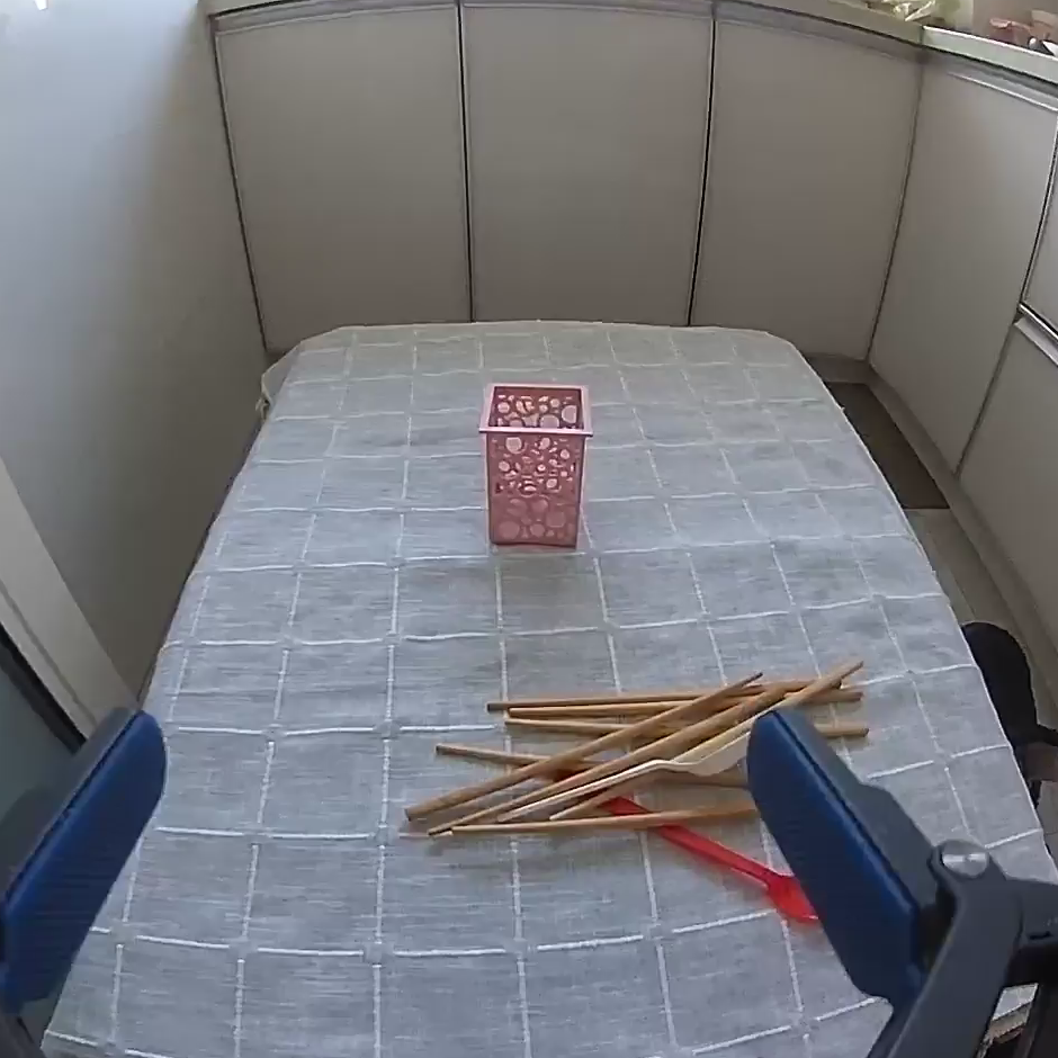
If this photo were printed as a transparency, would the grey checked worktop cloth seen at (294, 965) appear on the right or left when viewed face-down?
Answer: right
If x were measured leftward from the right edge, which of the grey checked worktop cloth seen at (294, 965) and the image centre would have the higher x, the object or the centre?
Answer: the object
